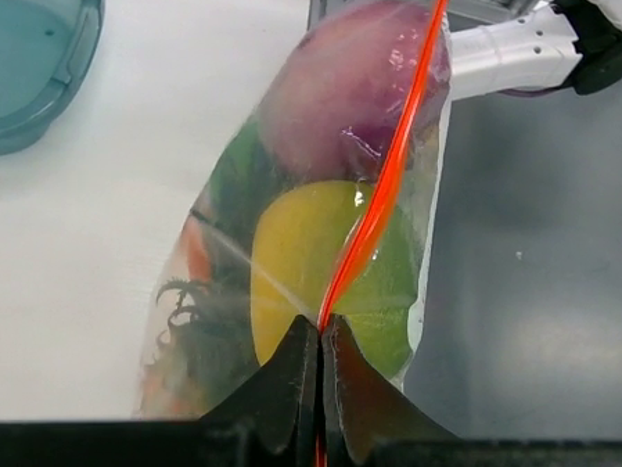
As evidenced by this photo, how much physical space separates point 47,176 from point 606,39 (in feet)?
1.782

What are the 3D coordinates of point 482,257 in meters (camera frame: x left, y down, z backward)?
(-0.193, 0.027, -0.607)

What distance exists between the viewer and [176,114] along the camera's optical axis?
1.920ft

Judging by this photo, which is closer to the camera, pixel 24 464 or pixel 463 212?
pixel 24 464

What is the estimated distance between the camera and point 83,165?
53.8 cm

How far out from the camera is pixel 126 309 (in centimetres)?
49.4

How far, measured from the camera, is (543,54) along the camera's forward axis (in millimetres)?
500

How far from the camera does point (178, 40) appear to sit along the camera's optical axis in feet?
2.043

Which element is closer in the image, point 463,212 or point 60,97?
point 60,97

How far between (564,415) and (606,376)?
75 millimetres

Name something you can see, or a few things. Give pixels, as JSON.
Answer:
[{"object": "pink ball", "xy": [345, 79]}]

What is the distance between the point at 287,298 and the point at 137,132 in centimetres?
46.1

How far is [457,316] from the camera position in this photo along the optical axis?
571 millimetres

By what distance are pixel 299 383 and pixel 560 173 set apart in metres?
0.677

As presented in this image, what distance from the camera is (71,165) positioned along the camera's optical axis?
1.754 feet

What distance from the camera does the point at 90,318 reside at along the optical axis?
19.05 inches

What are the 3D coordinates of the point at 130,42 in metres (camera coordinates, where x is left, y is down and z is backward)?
(0.199, -0.210, -0.607)
